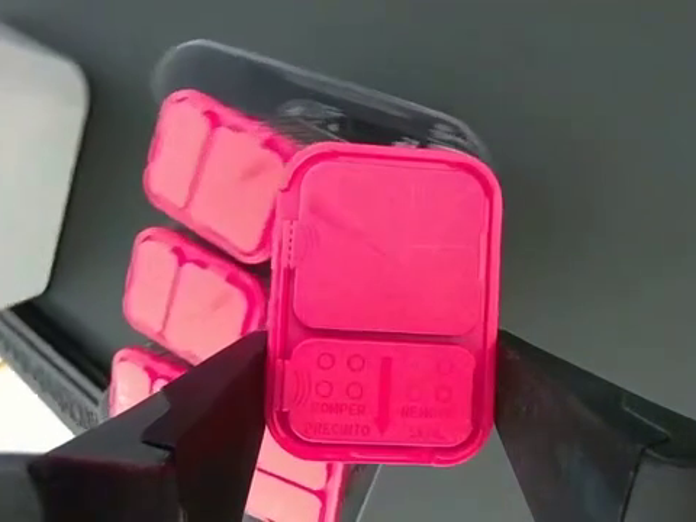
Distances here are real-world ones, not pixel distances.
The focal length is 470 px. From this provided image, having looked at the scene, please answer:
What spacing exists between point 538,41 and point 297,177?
0.160 metres

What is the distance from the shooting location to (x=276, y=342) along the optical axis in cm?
9.3

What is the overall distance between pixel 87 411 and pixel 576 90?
35.8 centimetres

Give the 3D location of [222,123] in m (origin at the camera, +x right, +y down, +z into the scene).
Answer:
(-0.045, -0.049, 0.167)

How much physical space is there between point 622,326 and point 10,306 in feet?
1.326

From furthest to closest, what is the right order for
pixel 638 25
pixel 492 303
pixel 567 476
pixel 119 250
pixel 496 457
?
pixel 119 250, pixel 496 457, pixel 638 25, pixel 492 303, pixel 567 476

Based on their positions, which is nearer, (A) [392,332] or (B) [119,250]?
(A) [392,332]

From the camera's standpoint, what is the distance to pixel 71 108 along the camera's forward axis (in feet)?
0.961

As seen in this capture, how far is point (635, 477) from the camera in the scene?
0.060 meters

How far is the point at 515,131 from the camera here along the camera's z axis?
20.9 centimetres

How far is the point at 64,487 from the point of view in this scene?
37 mm

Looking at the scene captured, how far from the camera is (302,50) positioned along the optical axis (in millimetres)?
242

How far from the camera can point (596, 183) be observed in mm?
200

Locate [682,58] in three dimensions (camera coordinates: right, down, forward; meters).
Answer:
(0.129, -0.078, 0.182)

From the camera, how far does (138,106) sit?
29.1 cm

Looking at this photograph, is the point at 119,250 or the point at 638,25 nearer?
the point at 638,25

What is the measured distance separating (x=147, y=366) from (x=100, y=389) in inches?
6.09

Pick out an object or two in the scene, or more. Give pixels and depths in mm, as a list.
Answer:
- pink pack [382, 326]: 93 mm
